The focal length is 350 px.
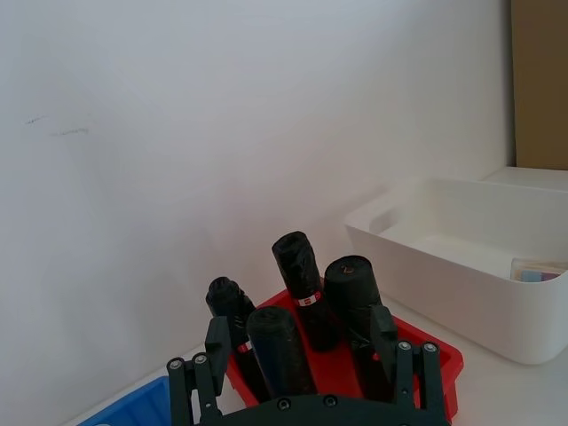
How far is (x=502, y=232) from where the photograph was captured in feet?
1.681

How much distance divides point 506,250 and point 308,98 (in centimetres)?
38.0

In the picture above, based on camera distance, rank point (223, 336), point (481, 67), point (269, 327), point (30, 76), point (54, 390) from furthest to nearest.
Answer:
point (481, 67) > point (54, 390) > point (30, 76) > point (269, 327) > point (223, 336)

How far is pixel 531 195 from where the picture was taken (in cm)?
46.1

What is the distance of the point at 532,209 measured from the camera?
465 millimetres

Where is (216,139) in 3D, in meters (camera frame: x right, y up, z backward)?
(-0.099, 0.099, -0.504)

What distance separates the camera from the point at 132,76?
440 mm

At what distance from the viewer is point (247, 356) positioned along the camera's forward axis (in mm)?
376

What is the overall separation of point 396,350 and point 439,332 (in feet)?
1.053

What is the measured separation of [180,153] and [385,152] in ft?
1.244

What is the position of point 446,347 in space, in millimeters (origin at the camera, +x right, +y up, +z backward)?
(150, -129, -323)

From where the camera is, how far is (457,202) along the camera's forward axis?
56.3 centimetres

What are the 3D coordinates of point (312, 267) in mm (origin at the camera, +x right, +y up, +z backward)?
(32, -69, -411)

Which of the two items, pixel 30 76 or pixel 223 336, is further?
pixel 30 76

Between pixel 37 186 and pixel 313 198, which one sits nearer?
pixel 37 186

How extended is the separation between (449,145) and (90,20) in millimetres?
673

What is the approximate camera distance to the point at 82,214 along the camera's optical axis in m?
0.435

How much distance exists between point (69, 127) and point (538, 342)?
0.557 metres

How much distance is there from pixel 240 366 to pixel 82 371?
0.783ft

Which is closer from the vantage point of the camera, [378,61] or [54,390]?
[54,390]

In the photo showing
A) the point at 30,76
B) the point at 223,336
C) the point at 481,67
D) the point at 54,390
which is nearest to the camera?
the point at 223,336

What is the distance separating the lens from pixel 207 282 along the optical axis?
1.735 feet

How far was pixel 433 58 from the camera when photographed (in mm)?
677
